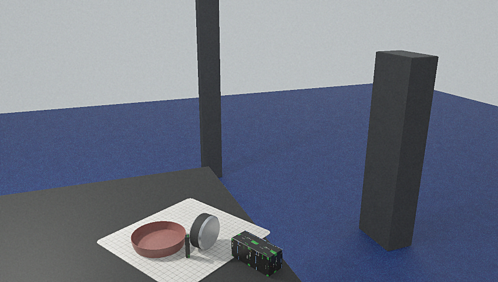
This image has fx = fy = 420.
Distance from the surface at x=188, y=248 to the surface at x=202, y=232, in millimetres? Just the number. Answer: 50
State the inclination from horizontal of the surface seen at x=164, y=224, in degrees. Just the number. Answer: 82
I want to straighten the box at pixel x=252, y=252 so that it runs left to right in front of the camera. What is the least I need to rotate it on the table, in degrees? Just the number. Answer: 44
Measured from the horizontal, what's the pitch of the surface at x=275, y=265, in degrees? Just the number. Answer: 90
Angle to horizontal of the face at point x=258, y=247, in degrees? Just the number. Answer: 0
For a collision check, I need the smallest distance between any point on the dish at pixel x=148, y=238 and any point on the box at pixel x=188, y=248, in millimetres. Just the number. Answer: 20
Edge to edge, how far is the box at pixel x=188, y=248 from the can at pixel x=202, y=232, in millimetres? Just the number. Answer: 5
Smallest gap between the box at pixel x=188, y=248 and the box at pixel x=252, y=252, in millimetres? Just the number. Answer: 98
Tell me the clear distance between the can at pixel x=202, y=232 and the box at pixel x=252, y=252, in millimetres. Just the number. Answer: 60
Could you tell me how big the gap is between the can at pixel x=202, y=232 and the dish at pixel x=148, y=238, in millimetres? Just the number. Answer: 21
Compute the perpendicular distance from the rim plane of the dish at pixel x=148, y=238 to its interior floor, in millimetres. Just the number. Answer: 22
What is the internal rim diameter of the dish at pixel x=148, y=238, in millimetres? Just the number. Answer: 132
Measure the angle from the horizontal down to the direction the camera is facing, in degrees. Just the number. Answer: 19
